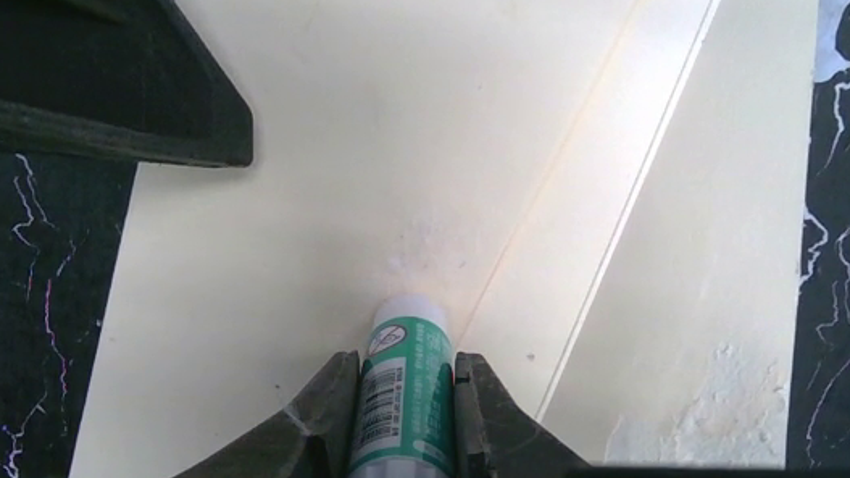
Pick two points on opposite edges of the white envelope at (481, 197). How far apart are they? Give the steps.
Physical size ≈ 15.6 cm
Edge pixels: (133, 197), (800, 197)
Size in pixels = 800 - 133 = 667 px
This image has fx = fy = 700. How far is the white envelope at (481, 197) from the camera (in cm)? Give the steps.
Depth = focal length * physical size / size in pixels = 700 * 15.6 / 667 = 16.4 cm
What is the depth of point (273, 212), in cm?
16.2
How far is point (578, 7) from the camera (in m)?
0.150
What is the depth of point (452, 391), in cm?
13.7
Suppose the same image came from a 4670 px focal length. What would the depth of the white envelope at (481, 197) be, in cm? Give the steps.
Depth = focal length * physical size / size in pixels = 4670 * 15.6 / 667 = 109.2 cm
